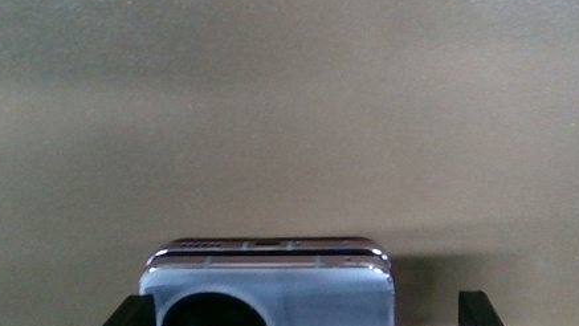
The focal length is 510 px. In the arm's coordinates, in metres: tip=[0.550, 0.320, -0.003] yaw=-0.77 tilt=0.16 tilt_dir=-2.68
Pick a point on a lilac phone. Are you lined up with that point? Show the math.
Lilac phone: pixel (313, 305)
Spot straight below the gripper: (308, 301)
Offset right in the picture ≈ 0.003 m
Offset up in the picture ≈ 0.011 m
Picture right, in the arm's axes = (cos(yaw), sin(yaw)) = (cos(-0.77), sin(-0.77)) = (0.718, -0.696)
Picture up, in the arm's axes = (-sin(yaw), cos(yaw)) = (0.696, 0.718)
Move = offset right · picture right + offset up · picture up = 0.003 · (0.718, -0.696) + 0.011 · (0.696, 0.718) = (0.010, 0.006) m
New position = tip + move = (0.550, 0.320) + (0.010, 0.006) = (0.560, 0.326) m
Length of the move = √(0.010² + 0.006²) = 0.012 m
Lined up (within 0.02 m)? 0.012 < 0.02, so yes
